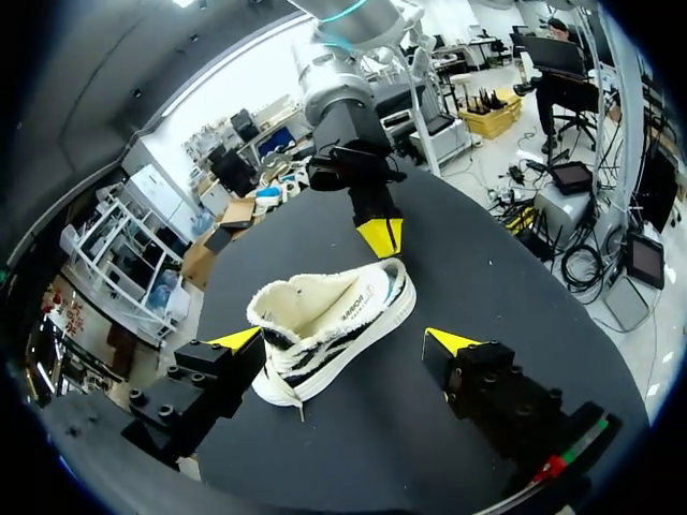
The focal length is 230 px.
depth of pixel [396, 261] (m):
0.27
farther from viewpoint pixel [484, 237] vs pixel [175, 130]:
pixel [175, 130]
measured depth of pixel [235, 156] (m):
3.01
